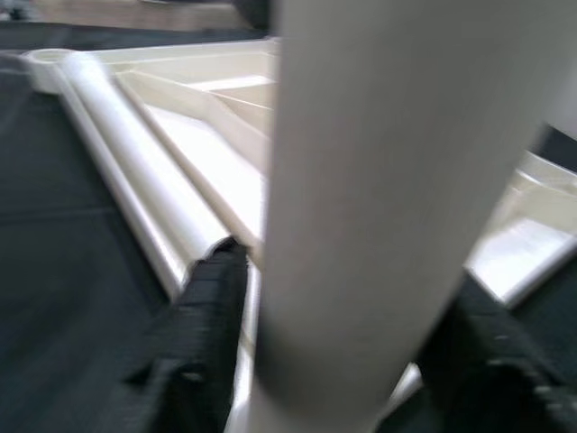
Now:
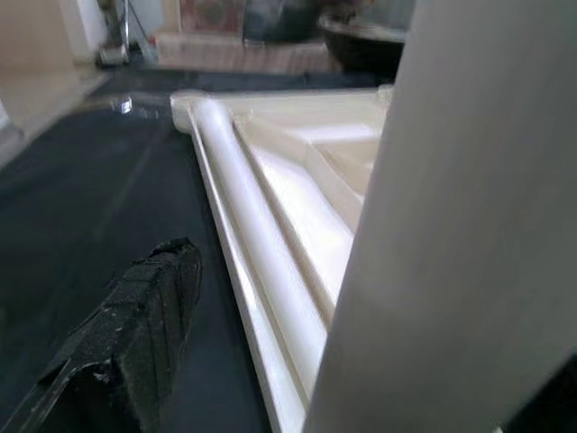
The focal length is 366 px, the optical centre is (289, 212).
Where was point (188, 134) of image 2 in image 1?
[59, 93]
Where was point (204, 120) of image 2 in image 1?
[77, 75]
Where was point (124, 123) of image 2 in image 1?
out of view
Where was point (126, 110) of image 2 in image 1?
out of view
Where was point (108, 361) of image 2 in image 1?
on the gripper
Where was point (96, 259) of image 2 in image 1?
out of view
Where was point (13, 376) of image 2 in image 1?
out of view
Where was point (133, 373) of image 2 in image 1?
on the gripper
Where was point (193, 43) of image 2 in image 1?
[80, 0]
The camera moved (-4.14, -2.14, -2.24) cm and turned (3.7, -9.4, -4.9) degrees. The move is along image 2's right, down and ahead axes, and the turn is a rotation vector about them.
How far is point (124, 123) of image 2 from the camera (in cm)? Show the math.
Match in image 1: out of view, so can't triangulate
Depth ~ 47.7 cm
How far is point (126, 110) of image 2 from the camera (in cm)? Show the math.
Match in image 1: out of view, so can't triangulate
Depth ~ 51.0 cm
